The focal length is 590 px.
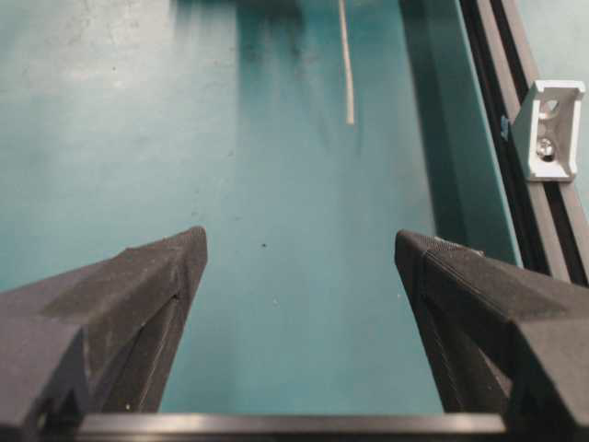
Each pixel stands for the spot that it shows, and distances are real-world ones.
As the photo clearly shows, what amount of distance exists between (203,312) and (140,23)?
18.2cm

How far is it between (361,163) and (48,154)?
14.7 cm

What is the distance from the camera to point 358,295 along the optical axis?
9.40 inches

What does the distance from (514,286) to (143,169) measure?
19.9 cm

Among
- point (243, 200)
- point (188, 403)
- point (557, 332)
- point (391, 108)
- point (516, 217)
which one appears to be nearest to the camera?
point (557, 332)

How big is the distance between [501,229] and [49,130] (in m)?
0.216

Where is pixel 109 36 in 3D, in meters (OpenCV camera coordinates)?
(-0.096, -0.099, 0.321)

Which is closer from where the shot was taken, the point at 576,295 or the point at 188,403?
the point at 576,295

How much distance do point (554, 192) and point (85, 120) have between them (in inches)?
8.46

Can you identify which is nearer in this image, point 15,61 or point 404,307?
point 404,307

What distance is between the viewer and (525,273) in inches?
4.53

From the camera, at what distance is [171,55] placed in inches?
12.36

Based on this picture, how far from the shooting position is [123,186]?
0.265 m

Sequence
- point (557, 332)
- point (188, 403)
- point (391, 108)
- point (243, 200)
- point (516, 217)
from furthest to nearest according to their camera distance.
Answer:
1. point (391, 108)
2. point (243, 200)
3. point (516, 217)
4. point (188, 403)
5. point (557, 332)

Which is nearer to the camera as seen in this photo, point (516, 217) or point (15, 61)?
point (516, 217)

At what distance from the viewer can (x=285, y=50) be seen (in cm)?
31.9

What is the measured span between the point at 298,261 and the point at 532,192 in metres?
0.096

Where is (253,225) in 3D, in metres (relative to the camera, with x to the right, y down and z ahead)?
(-0.014, 0.004, 0.256)

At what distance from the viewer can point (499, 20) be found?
0.289 m

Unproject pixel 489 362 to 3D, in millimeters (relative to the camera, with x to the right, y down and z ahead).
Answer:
(45, 32, 128)

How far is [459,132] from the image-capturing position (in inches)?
11.42

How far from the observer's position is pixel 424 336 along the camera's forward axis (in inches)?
5.51

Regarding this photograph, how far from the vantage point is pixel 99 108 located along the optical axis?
291mm
